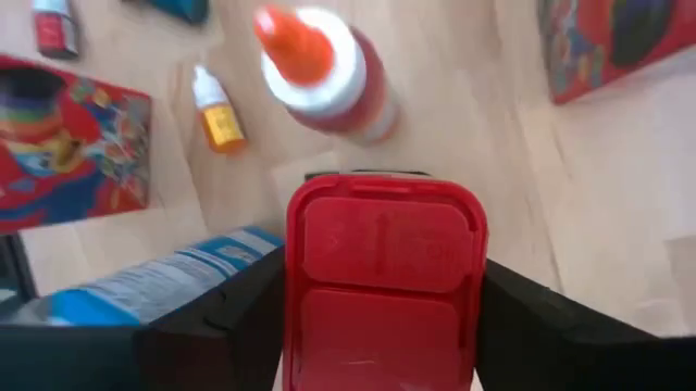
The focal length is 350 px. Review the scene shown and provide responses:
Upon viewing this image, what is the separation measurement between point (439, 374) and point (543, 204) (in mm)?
122

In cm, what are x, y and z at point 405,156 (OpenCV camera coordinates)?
(3.1, -2.1, 18.5)

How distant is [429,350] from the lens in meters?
0.08

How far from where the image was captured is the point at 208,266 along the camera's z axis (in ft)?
0.43

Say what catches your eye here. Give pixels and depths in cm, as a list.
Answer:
- red-lidded container (383, 285): 8.4 cm

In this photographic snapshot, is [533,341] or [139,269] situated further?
[139,269]

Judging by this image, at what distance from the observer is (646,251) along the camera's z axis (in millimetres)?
163

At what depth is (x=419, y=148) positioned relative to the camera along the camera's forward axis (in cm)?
18.4

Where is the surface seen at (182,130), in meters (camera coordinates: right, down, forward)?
(-0.100, -0.041, 0.215)

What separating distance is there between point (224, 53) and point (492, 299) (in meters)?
0.20

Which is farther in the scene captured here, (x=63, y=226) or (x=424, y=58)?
(x=63, y=226)

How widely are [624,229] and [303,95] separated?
165 millimetres

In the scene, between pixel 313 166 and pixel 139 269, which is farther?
pixel 313 166

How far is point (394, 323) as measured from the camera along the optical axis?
84mm

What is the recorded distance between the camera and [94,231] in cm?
23.7

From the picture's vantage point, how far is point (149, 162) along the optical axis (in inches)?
8.71

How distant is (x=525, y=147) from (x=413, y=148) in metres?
0.05

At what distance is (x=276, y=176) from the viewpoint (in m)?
0.20
